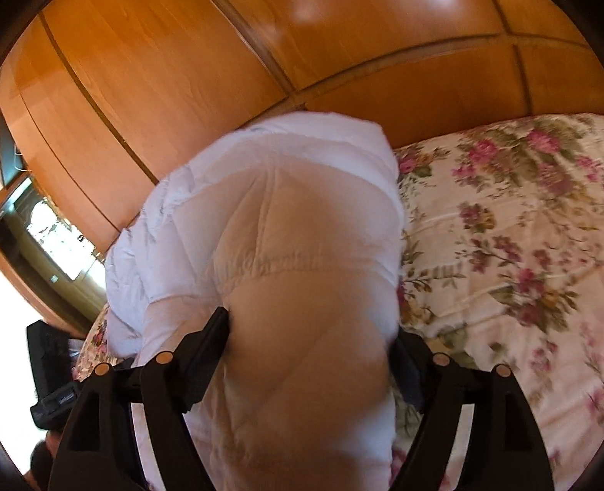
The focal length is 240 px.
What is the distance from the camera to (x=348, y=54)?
246 millimetres

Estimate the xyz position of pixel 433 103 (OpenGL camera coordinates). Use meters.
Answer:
(0.193, 0.211, -0.265)

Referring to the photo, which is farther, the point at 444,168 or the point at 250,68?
the point at 250,68

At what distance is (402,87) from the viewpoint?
0.263 metres

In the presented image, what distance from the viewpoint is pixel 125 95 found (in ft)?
1.041

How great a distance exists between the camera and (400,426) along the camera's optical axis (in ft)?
0.310

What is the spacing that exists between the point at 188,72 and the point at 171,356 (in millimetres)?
429

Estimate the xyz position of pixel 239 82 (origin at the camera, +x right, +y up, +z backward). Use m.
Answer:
(-0.098, 0.260, -0.304)

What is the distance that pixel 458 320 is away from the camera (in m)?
0.118

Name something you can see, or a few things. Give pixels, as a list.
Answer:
- floral bedspread [514,263]

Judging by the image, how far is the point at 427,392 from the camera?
0.059 m

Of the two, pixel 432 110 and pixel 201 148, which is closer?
pixel 432 110

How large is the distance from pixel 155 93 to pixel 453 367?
53.7 cm

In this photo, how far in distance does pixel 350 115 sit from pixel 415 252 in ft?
0.809

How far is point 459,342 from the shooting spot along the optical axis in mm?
109

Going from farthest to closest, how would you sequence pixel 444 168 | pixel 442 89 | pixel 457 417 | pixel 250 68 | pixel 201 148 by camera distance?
pixel 201 148
pixel 250 68
pixel 442 89
pixel 444 168
pixel 457 417

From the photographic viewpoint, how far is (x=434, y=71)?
0.228 metres
